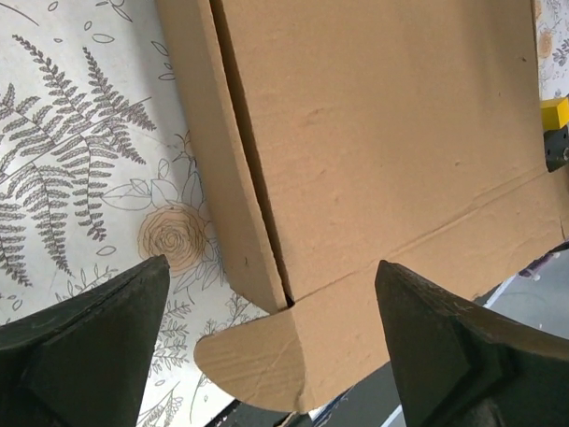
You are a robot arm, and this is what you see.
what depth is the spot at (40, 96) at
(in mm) About 183 millimetres.
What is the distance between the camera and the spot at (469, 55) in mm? About 254 millimetres.
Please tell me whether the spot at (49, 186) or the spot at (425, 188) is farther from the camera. The spot at (425, 188).
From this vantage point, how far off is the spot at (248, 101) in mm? About 171 millimetres.
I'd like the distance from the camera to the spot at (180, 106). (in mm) About 220 millimetres.
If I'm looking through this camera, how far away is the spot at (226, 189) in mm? About 196 millimetres.
